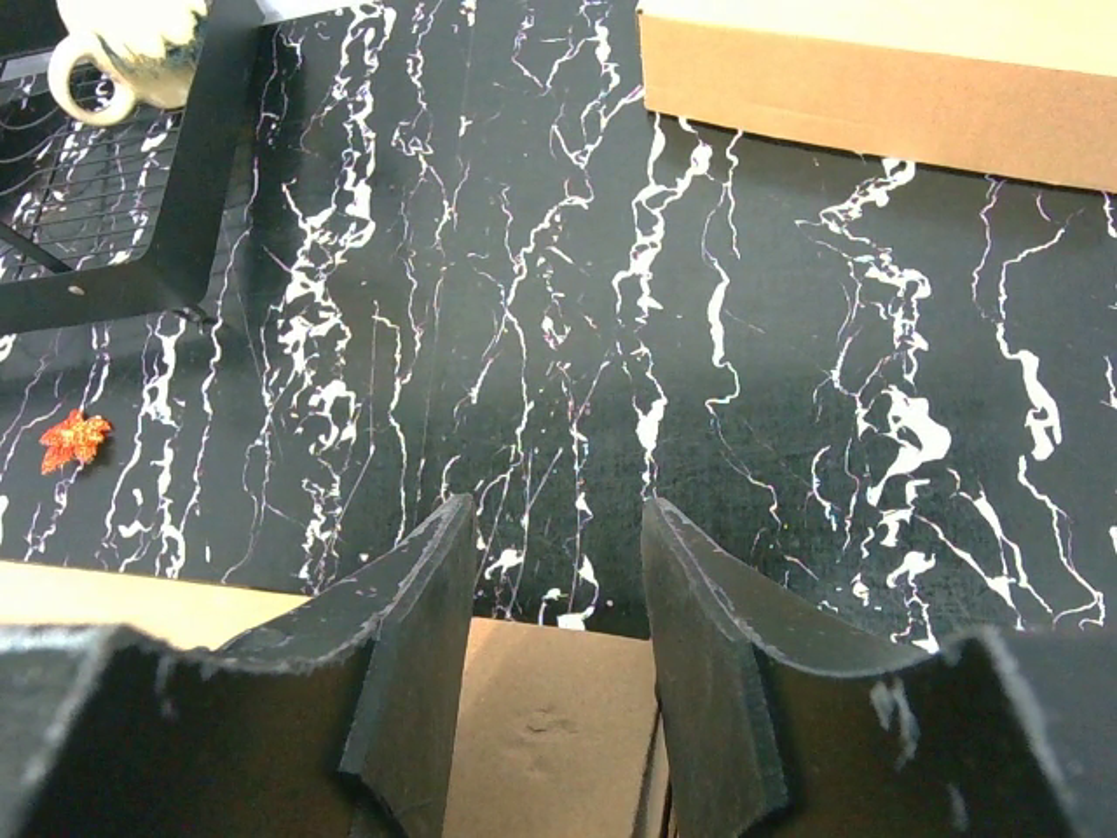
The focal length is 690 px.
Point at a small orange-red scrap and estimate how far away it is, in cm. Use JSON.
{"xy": [75, 437], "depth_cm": 43.7}
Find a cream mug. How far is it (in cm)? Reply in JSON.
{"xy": [142, 42], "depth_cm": 44.7}
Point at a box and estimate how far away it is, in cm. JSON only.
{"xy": [986, 86], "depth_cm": 30.8}
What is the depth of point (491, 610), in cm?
34.2
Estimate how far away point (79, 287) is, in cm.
40.3
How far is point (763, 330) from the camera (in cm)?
35.2
